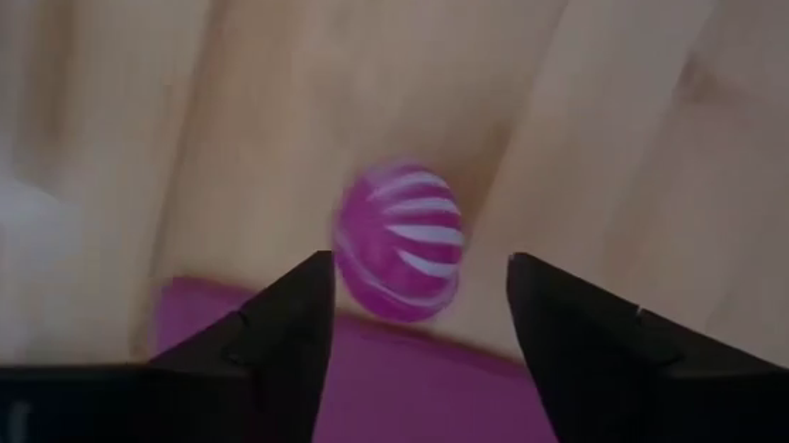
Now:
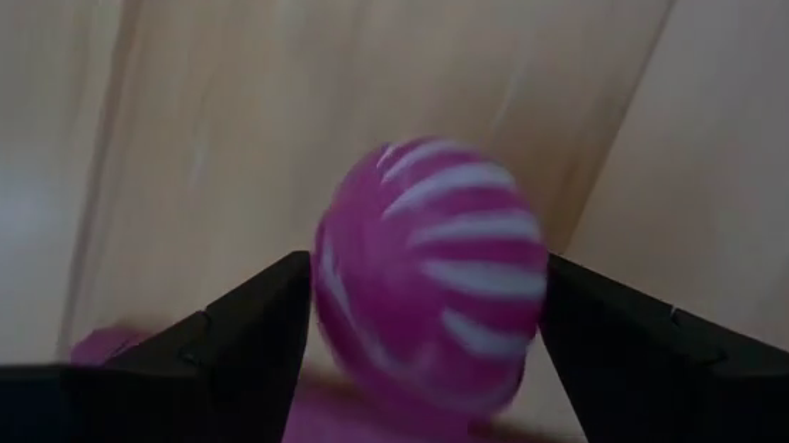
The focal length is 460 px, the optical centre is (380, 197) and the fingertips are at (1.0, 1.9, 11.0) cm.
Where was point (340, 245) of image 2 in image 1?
[350, 233]
